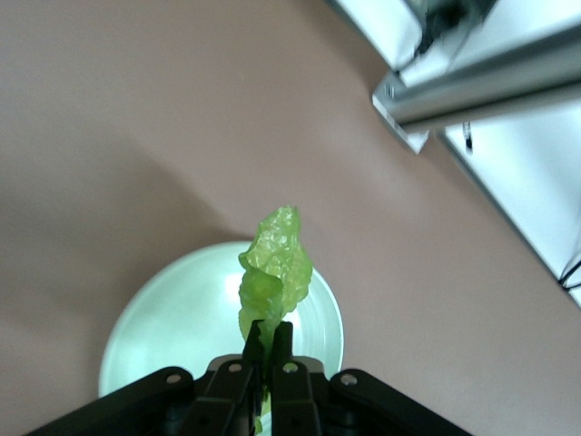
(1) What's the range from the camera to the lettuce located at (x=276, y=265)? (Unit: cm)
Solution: Around 15.0 centimetres.
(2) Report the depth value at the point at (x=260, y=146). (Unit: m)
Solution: It's 0.302 metres away.
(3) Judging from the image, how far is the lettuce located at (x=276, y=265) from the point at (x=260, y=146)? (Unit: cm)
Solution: Approximately 17.5 centimetres.
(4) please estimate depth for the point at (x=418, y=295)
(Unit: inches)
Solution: The point at (x=418, y=295) sits about 15.6 inches away.
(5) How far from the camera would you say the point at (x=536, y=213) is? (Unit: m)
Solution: 0.470 metres.
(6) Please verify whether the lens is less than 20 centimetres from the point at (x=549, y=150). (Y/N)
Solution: N
